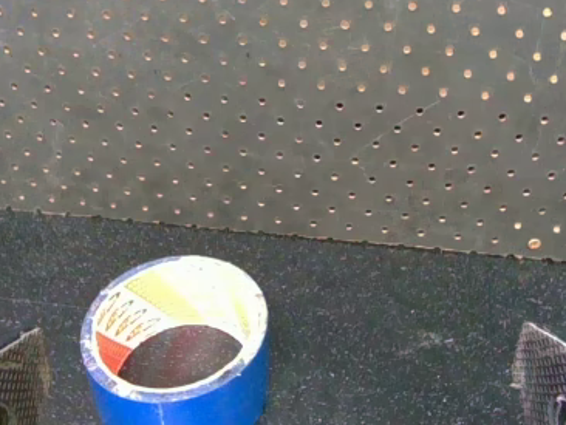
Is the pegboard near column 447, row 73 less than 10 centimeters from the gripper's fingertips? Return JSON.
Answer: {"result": false}
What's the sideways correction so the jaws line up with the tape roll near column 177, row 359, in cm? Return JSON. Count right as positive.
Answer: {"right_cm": -6.1}
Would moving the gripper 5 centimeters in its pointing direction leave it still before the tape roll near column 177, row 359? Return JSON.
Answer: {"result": true}
